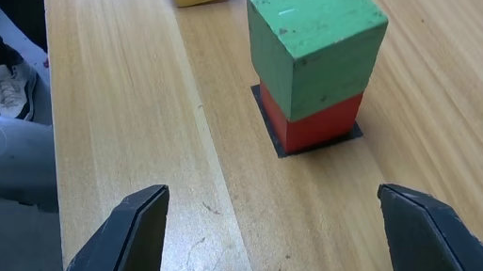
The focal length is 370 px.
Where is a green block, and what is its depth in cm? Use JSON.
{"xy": [316, 28], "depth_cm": 14.3}
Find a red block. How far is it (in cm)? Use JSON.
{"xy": [332, 122], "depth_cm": 19.1}
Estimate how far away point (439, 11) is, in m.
0.239
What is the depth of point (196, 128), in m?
0.215
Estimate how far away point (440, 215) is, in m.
0.091
